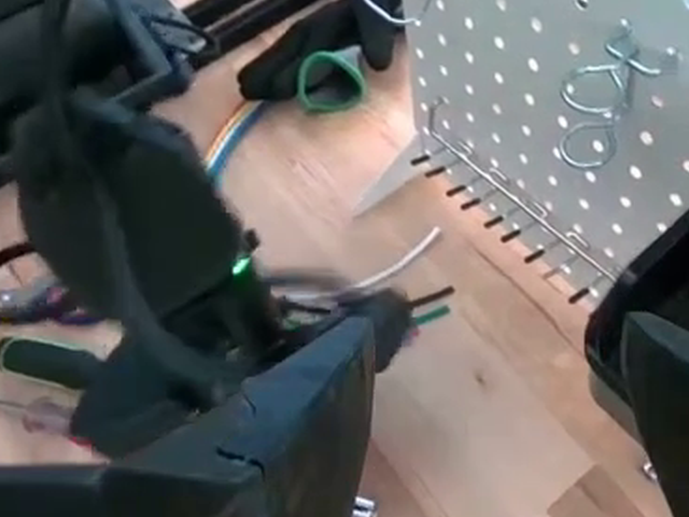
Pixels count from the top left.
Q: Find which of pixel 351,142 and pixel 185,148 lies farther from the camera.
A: Pixel 351,142
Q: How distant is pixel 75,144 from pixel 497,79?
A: Approx. 0.237 m
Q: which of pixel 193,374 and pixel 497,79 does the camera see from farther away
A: Pixel 497,79
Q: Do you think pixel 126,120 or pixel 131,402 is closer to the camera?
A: Pixel 126,120
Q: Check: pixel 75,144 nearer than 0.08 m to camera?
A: No
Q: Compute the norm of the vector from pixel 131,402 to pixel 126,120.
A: Approx. 0.108 m
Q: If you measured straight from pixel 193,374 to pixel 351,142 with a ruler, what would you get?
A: Approx. 0.336 m
